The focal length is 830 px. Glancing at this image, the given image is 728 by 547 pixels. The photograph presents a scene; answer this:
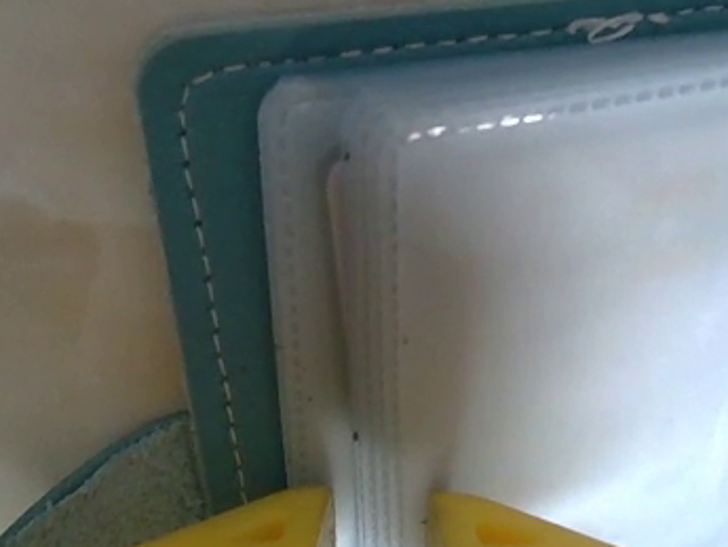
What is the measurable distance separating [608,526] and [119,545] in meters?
0.057

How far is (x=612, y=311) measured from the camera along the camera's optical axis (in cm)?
8.2

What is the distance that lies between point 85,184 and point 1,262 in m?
0.011

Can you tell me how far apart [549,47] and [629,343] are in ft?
0.103

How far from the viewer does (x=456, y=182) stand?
2.75 inches

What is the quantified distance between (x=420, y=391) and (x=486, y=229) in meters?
0.018

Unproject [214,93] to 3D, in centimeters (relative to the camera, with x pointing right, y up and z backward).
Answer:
(-1.3, 1.5, -6.9)

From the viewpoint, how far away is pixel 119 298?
82 millimetres

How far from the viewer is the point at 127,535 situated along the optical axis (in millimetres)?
89

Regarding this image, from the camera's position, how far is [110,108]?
0.072m

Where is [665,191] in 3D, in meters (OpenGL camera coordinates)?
(0.028, 0.008, -0.076)

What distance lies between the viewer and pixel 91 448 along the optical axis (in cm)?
9.1

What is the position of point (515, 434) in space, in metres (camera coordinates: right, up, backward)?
(0.016, -0.017, -0.088)

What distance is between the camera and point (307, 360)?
0.081 m

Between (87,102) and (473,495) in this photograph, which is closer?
(87,102)

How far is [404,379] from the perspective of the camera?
0.080m

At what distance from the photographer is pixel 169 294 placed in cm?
8.3

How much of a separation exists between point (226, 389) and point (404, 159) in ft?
0.103

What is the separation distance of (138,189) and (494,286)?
34 mm
